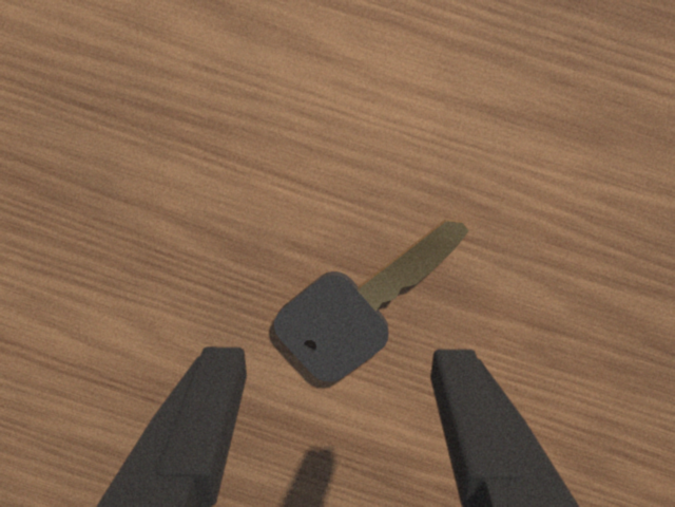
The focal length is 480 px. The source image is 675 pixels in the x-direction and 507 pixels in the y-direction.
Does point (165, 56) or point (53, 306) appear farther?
point (53, 306)

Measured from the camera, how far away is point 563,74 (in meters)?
0.12

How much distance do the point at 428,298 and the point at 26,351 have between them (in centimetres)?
12.7

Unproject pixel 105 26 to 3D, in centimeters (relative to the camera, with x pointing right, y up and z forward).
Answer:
(-6.0, 5.9, 12.5)

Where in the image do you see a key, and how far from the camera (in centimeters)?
(354, 307), 13.5 centimeters

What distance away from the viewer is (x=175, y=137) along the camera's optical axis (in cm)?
13.1

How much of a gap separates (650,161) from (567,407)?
0.07 metres

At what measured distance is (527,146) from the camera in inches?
4.85

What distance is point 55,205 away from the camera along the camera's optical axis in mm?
139

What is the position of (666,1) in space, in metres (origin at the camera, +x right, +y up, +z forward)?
(0.077, 0.059, 0.112)

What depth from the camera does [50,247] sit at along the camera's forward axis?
0.469 feet

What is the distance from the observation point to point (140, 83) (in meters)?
0.13

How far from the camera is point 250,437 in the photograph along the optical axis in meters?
0.15

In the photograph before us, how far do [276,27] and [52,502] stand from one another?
17.4 centimetres

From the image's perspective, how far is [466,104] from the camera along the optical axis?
0.12 m

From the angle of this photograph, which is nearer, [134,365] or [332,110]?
[332,110]

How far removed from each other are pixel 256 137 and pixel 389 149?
0.04 m
